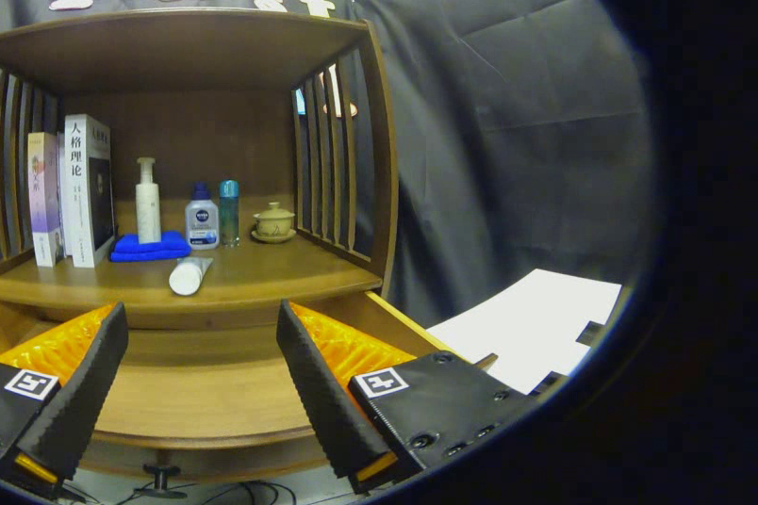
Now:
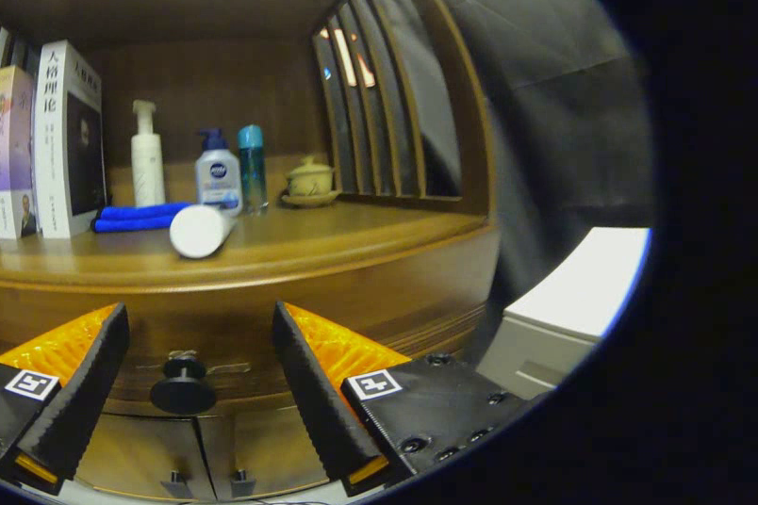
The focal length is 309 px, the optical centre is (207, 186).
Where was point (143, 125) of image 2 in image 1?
[145, 176]
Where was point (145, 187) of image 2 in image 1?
[146, 225]
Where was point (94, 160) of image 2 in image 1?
[106, 201]
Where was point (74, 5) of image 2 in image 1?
[88, 69]
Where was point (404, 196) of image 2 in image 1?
[339, 246]
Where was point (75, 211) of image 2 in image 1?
[96, 247]
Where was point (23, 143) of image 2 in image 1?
[53, 194]
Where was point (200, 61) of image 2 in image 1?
[193, 112]
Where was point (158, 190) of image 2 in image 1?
[156, 228]
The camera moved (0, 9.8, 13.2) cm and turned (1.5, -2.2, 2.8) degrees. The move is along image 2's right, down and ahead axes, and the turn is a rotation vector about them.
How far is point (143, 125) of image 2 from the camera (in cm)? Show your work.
In image 1: (145, 176)
Lens distortion: too large to triangulate
Depth ≈ 43.7 cm
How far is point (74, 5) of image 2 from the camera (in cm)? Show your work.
In image 1: (88, 69)
Lens distortion: too large to triangulate
Depth ≈ 34.8 cm
